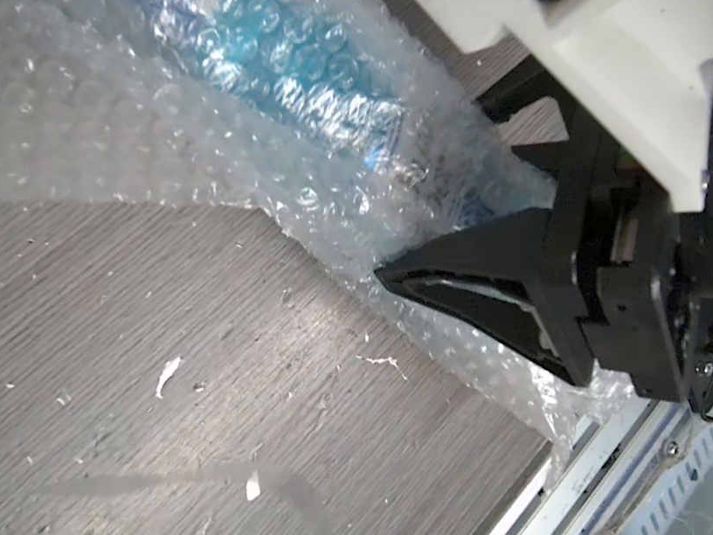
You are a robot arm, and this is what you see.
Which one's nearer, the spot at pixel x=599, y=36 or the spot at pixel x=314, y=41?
the spot at pixel x=599, y=36
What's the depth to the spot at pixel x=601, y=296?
about 0.159m
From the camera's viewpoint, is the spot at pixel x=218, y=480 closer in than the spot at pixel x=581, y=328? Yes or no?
no
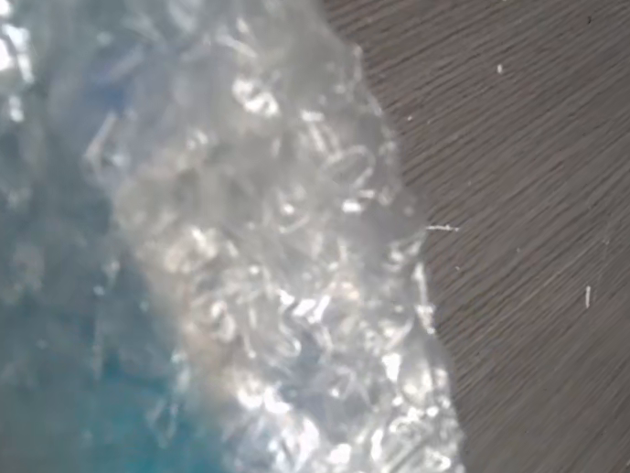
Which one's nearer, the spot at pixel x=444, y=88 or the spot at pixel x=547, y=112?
the spot at pixel x=444, y=88
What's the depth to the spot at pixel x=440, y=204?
about 0.192m
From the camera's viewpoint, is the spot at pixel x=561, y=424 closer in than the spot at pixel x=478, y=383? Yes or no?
no
